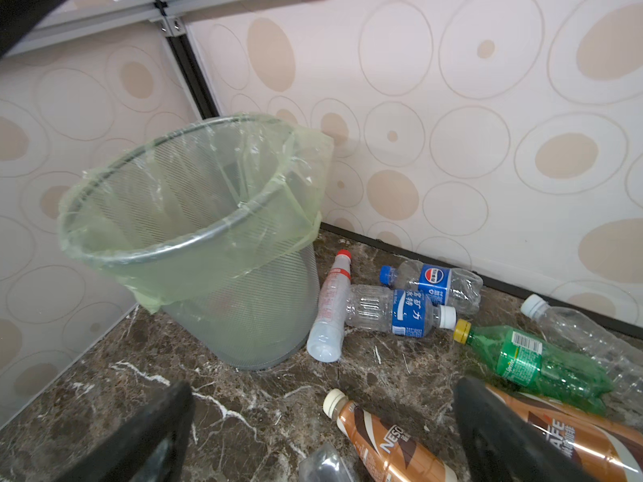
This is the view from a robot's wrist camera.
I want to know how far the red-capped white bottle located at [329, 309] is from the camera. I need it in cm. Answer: 41.3 centimetres
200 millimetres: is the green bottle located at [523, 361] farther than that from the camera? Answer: yep
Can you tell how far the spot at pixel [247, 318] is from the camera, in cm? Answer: 33.1 centimetres
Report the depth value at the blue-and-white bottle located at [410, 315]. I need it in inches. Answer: 15.3 inches
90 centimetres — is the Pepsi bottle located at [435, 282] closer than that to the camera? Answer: yep
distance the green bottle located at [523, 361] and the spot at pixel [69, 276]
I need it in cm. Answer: 74.6 centimetres
